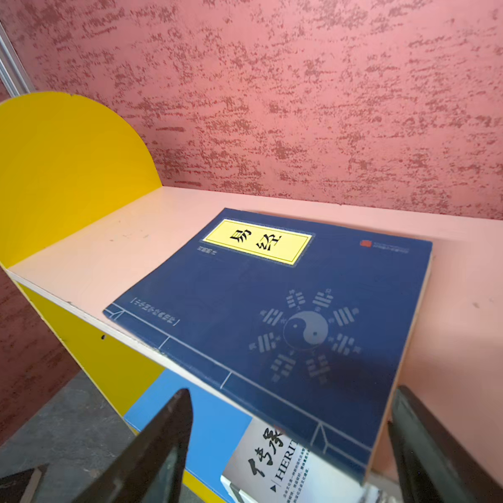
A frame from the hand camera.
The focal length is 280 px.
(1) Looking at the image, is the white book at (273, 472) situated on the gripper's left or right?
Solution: Left for the white book at (273, 472).
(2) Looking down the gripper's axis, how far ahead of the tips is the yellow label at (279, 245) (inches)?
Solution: 5.0 inches or so.
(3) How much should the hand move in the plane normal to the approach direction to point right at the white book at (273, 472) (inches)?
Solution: Move 0.6 inches to the left and 9.0 inches down.
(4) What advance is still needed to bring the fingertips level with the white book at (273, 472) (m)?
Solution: Estimated 0.096 metres.
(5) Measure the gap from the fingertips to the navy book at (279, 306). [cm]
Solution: roughly 7.3 centimetres
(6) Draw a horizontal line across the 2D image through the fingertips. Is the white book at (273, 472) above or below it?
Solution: In the 2D image, the white book at (273, 472) is below the fingertips.
